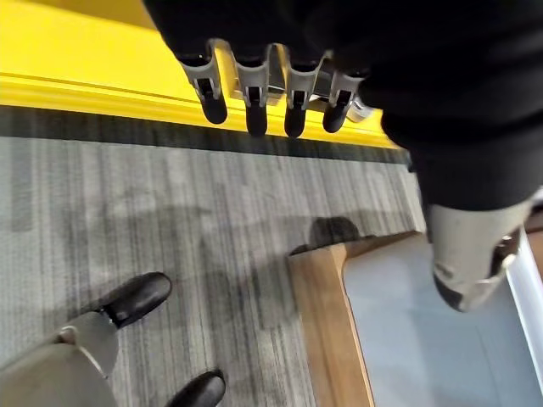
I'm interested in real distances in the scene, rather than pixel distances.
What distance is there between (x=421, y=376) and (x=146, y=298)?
517 mm

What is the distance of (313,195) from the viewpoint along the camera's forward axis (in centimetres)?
81.9

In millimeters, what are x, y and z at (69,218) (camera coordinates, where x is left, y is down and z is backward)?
(424, 4, -541)

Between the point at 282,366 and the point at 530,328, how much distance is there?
516 mm

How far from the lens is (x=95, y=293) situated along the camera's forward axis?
0.533 m

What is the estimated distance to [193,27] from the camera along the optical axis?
2.80 inches

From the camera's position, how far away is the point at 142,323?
55.3 centimetres

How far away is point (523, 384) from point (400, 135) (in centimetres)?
38.7

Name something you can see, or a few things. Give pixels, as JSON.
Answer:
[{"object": "brown slab", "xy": [317, 322]}]

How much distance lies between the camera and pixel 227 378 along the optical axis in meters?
0.596

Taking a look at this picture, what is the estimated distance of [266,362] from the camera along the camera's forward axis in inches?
25.00

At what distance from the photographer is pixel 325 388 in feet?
2.095

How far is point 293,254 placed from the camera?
73.6 centimetres

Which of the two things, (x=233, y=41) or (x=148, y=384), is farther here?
(x=148, y=384)

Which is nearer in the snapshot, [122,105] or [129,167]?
[122,105]

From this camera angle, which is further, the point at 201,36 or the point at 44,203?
the point at 44,203

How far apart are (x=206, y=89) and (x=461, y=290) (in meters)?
0.167

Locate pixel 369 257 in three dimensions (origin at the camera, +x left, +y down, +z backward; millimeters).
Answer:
(-180, 79, -506)
